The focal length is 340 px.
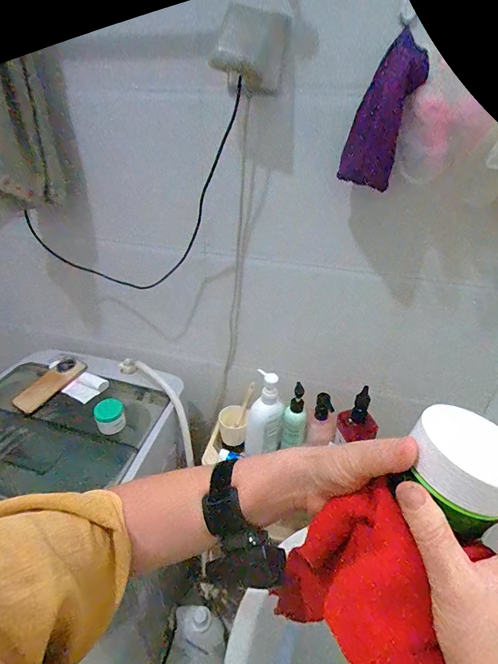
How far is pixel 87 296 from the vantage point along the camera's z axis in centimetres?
91.0

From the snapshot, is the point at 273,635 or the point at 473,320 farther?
the point at 473,320

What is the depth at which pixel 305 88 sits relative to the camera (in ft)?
1.963

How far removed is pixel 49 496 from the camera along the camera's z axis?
0.282 meters

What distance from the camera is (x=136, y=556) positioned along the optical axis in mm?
296

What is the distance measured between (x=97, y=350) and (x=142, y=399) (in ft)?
0.869

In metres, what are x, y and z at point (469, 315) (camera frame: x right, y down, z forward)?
(0.445, -0.033, 0.695)

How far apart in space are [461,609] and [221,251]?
0.683 metres

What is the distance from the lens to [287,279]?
0.798m

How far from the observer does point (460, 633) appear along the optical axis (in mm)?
185

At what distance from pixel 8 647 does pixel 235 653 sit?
48.8 centimetres

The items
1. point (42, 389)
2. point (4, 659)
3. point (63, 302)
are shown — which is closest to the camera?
point (4, 659)

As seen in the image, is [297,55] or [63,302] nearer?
[297,55]

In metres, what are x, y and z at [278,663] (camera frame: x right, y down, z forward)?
(0.044, 0.497, 0.516)

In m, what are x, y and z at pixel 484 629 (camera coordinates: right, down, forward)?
(0.124, 0.157, 0.181)

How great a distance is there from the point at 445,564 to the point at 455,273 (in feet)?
2.062

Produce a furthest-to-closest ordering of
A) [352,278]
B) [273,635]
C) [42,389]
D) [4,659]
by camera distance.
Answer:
[42,389]
[352,278]
[273,635]
[4,659]

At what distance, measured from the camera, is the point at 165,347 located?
0.964 m

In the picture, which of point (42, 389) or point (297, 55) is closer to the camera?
point (297, 55)

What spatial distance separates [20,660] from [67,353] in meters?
0.898

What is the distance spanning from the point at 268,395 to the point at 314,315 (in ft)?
0.720

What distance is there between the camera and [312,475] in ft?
0.930

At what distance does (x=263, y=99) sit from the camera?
1.941ft
